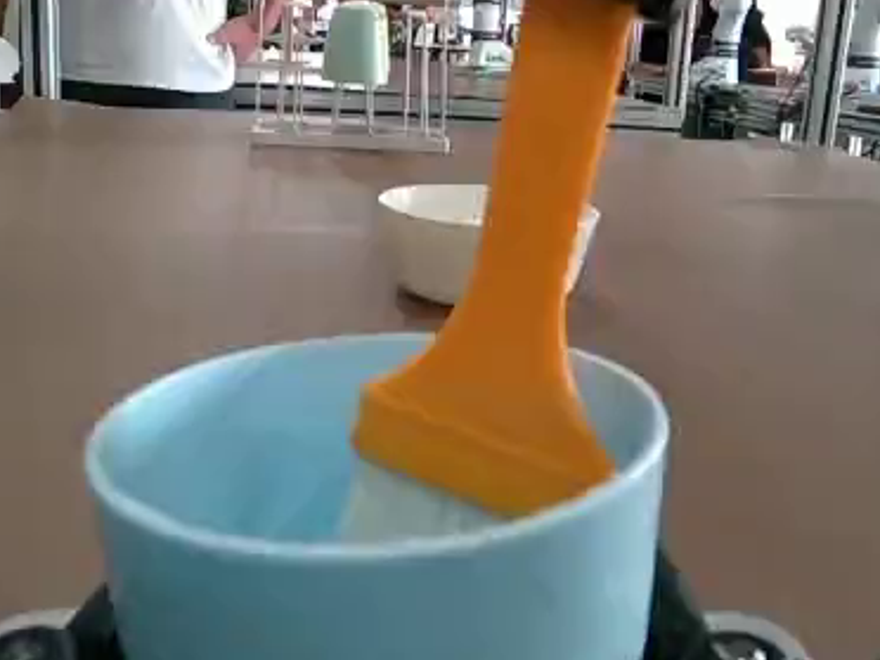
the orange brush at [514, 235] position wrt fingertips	1.6 cm right / 5.6 cm up / 2.8 cm back
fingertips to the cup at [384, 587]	7.6 cm
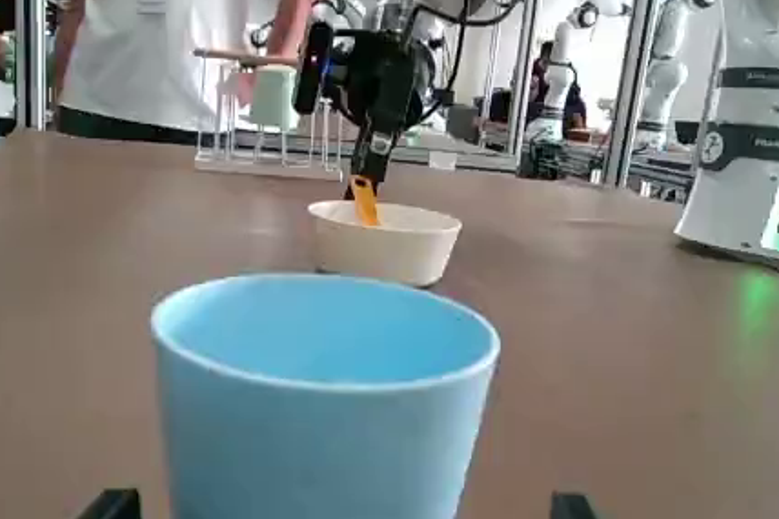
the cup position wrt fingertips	0.4 cm left / 1.5 cm up / 2.3 cm back
